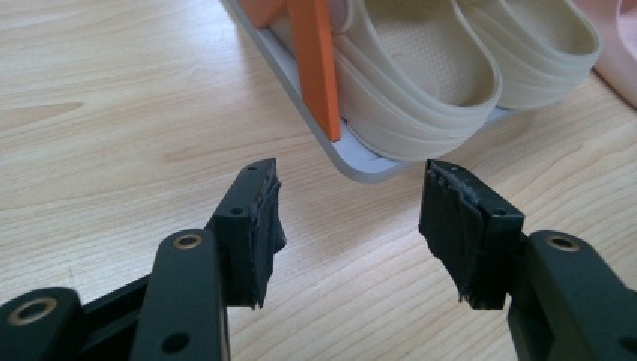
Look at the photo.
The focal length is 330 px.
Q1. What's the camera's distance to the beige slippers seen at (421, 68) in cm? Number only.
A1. 21.0

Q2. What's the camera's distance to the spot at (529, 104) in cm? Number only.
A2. 23.9

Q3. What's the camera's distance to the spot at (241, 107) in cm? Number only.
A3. 21.8

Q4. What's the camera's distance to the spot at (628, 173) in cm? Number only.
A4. 26.7

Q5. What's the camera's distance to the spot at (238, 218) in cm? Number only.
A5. 7.4

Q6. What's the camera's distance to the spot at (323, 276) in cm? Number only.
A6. 17.7

